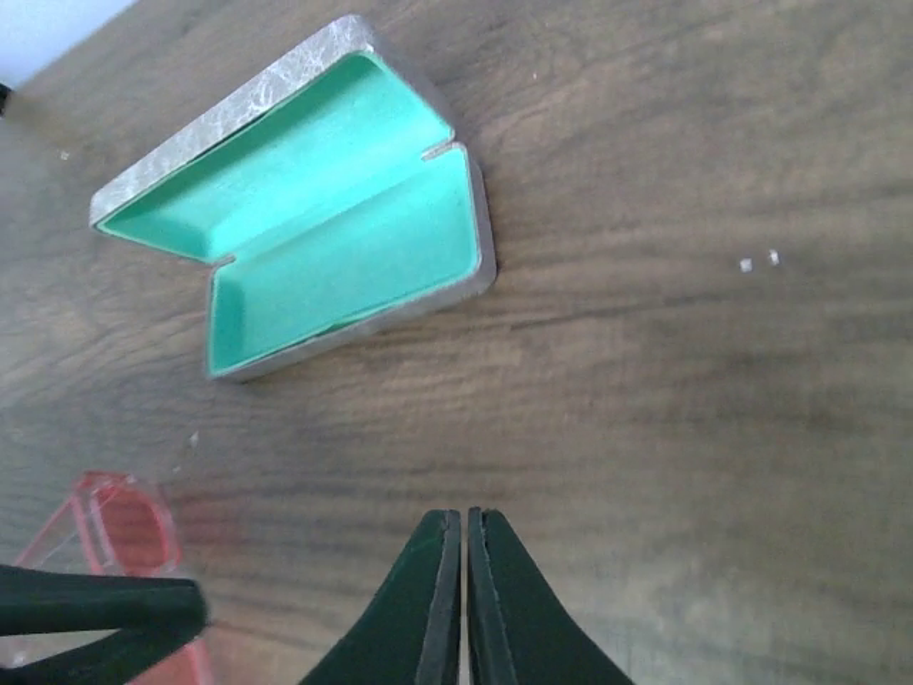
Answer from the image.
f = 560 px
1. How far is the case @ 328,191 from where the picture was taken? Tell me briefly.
Depth: 262 millimetres.
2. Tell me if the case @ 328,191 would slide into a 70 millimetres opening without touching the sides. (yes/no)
No.
